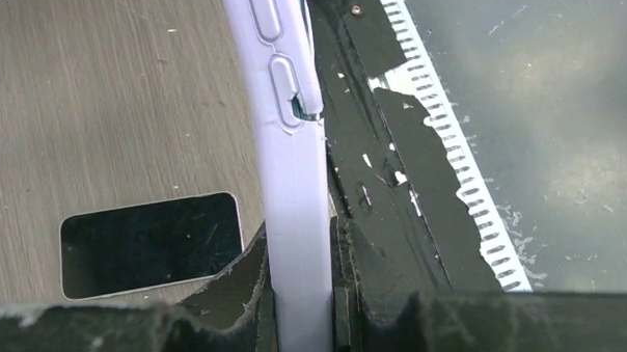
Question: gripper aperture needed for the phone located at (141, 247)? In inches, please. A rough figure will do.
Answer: About 3 in

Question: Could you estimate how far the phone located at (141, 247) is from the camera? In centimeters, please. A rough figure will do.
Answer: About 37 cm

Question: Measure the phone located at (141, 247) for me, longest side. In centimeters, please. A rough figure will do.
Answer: About 15 cm

